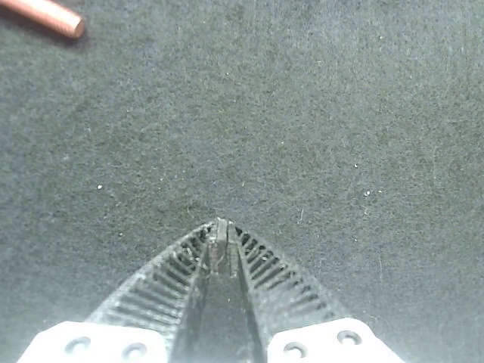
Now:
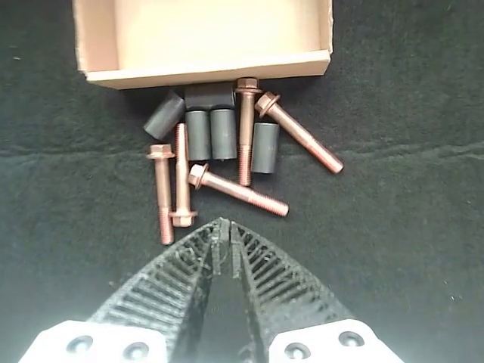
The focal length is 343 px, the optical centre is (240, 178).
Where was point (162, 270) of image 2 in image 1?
on the gripper
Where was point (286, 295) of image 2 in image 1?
moved
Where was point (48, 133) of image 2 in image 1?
out of view
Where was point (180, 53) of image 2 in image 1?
out of view
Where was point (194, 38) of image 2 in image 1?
out of view
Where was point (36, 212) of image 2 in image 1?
out of view
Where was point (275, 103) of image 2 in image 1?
out of view
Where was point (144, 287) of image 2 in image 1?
on the gripper
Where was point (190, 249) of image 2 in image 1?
on the gripper
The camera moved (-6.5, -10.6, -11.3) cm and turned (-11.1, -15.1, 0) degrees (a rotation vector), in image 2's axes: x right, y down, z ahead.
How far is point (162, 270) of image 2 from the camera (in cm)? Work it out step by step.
In image 1: it moves with the camera, so can't triangulate
Depth ≈ 10.3 cm
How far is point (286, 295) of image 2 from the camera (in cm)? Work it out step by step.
In image 1: it moved, so can't triangulate
Depth ≈ 9.4 cm
